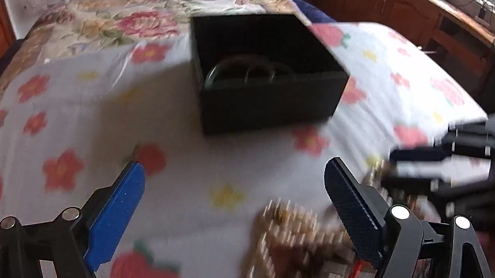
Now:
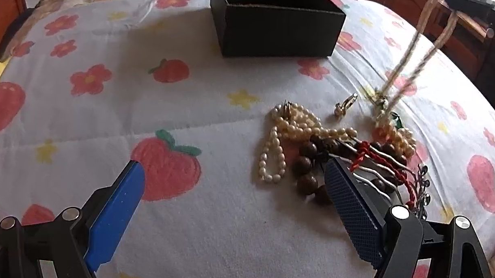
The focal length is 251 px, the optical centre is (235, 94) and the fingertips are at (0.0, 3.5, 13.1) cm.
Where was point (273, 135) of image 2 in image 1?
[261, 244]
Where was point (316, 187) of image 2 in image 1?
out of view
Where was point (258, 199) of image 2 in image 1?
out of view
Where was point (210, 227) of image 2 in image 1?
out of view
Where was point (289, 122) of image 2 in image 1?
[280, 227]
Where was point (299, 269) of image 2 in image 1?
out of view
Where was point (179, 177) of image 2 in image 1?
out of view
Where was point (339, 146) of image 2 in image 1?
[335, 255]
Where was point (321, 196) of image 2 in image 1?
out of view
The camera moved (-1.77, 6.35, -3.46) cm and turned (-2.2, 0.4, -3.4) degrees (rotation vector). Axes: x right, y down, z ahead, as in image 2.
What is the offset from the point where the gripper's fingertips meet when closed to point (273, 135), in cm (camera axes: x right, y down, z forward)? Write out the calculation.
In image 1: (261, 244)
Lens distortion: too large to triangulate
Estimated depth: about 17.5 cm
Right of the camera = (x - centre x) * depth / focal length = (273 - 235) * 17.5 / 251 = 2.6 cm
Down from the camera = (y - centre y) * depth / focal length = (135 - 94) * 17.5 / 251 = 2.9 cm
Offset = (right, down, depth) - fingertips = (2.6, 2.9, 17.5) - (0.0, 3.5, 13.1) = (2.6, -0.6, 4.4) cm
Would the fingertips close on that exact spot? no
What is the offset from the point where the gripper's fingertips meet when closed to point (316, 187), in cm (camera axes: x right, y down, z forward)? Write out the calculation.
In image 1: out of view, so can't triangulate
Estimated depth: about 14.6 cm
Right of the camera: about 5.1 cm
Down from the camera: about 5.9 cm
Offset = (right, down, depth) - fingertips = (5.1, 5.9, 14.6) - (0.0, 3.5, 13.1) = (5.1, 2.4, 1.5) cm
Would the fingertips close on that exact spot? no
